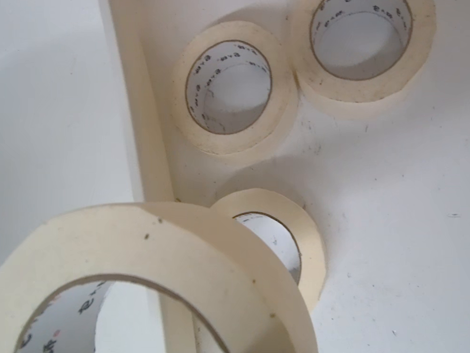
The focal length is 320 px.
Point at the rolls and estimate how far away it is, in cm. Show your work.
Position in the image: (230, 35)
Opposite edges: (199, 149), (272, 34)
Span in pixels = √((272 - 199)² + (149 - 34)²) = 136 px
Actual span ≈ 11.2 cm
Depth = focal length × actual span / span in pixels = 320 × 11.2 / 136 = 26.4 cm
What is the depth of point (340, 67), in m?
0.297
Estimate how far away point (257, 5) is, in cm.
32.0
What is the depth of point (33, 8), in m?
0.330
